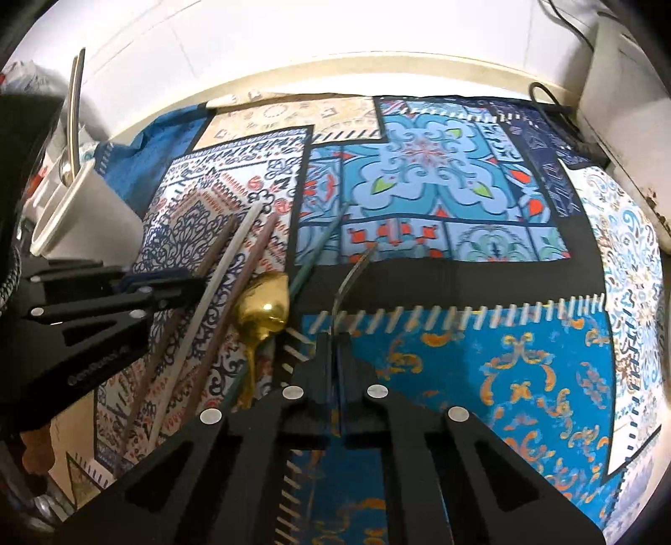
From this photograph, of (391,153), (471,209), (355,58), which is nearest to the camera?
(471,209)

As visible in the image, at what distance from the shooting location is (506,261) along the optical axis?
0.433ft

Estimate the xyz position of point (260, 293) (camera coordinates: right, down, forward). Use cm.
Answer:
(-3.8, 0.9, 14.3)

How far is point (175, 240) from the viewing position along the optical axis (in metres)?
0.185

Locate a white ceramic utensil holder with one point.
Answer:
(84, 214)

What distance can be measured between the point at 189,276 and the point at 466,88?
0.340m

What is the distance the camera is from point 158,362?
14.3 cm

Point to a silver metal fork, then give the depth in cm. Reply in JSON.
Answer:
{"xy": [350, 277], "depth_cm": 14.3}

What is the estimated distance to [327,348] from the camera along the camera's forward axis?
102 mm

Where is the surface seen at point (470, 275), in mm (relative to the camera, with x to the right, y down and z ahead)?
(82, -1, 133)

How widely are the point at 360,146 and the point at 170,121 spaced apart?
294 millimetres

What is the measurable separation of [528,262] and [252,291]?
0.569 ft

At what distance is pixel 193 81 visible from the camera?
0.801 ft

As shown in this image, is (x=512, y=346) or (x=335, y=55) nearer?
(x=512, y=346)

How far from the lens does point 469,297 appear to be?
0.128 metres

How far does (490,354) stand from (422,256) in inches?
2.68

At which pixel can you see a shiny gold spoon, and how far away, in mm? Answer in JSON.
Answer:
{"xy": [264, 310], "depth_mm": 138}

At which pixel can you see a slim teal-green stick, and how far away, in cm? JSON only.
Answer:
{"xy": [319, 247], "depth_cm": 15.7}

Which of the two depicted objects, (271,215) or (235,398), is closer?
(235,398)

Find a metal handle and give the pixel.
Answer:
(74, 105)

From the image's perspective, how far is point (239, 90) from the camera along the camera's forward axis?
253 millimetres

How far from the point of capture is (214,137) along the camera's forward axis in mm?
247
